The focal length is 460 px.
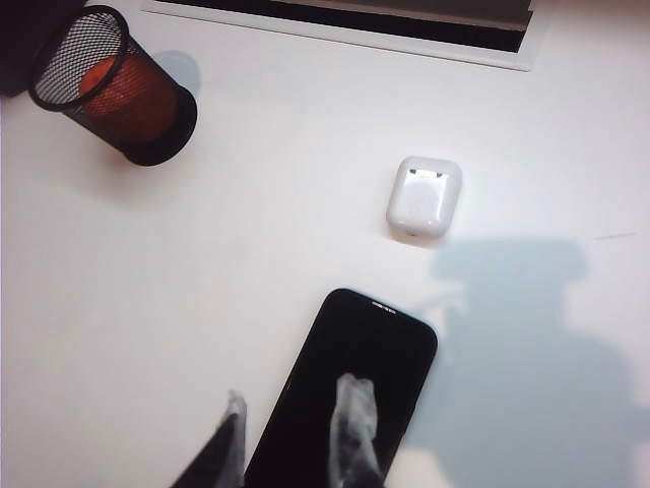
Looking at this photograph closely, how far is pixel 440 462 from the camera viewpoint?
27.6 centimetres

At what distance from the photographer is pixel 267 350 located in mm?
331

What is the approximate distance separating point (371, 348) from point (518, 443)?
0.099 m

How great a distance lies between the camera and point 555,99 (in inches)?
12.74

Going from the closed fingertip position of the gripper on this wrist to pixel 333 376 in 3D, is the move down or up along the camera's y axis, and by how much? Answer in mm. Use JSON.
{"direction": "down", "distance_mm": 50}

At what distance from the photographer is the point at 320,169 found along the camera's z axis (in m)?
0.365

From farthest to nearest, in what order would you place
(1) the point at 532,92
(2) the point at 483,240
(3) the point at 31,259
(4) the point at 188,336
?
(3) the point at 31,259 → (4) the point at 188,336 → (1) the point at 532,92 → (2) the point at 483,240

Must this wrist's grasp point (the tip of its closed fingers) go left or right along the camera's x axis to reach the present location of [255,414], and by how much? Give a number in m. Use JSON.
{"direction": "left", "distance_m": 0.043}

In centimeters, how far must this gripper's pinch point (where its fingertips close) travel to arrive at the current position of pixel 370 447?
20.6

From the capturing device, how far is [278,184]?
372 millimetres

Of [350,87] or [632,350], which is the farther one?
[350,87]

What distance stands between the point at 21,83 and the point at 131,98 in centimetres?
23.9

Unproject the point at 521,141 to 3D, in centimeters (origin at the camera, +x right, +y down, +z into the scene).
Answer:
(13.2, -7.0, 32.1)

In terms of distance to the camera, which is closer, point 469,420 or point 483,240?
point 469,420

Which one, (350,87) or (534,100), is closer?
(534,100)

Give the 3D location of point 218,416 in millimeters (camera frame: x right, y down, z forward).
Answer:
(-79, 123, 327)

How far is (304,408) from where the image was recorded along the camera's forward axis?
0.982ft

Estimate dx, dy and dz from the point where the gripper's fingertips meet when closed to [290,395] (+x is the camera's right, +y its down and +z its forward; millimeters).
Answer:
(-17, 64, 209)

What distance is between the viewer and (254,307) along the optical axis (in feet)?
1.131

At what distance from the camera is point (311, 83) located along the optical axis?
39.4cm

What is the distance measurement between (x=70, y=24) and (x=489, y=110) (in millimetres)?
327

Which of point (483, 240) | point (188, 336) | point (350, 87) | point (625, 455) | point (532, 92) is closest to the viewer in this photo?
point (625, 455)

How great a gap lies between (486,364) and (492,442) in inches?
1.74

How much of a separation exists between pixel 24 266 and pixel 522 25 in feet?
1.553

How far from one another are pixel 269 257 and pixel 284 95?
146 millimetres

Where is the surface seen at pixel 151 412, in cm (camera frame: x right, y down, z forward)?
(-13.3, 12.6, 34.4)

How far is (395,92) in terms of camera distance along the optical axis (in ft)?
1.199
